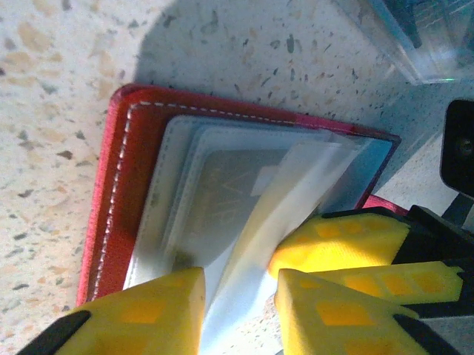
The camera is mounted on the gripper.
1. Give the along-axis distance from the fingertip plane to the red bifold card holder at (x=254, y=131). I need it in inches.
0.3 in
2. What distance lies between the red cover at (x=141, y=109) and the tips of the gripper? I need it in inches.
2.5 in
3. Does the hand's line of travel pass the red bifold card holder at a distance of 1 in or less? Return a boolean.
false
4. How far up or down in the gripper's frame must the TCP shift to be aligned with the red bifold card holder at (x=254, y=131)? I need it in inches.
up: 1.9 in
